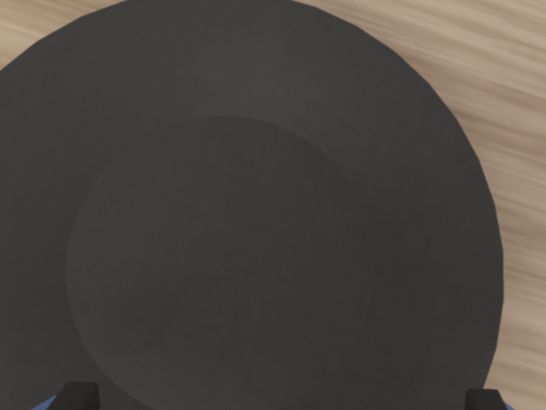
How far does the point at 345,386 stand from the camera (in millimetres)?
154

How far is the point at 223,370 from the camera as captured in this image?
0.156 metres

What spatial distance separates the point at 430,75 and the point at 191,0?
83 millimetres

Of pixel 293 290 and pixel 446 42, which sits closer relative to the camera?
pixel 293 290

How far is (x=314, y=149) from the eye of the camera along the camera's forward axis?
0.554ft

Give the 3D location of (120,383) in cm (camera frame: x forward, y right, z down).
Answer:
(15.4, -4.3, 5.1)

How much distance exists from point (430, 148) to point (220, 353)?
0.089 m

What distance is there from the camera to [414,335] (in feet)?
0.502

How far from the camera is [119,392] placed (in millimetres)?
154

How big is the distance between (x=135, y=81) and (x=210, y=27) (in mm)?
28

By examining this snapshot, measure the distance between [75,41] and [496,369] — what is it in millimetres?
163

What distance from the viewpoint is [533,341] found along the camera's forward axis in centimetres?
16.5

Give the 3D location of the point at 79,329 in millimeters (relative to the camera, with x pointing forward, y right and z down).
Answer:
(157, -55, 36)

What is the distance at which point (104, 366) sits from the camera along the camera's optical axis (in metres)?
0.155

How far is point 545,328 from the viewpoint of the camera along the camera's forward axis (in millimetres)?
166
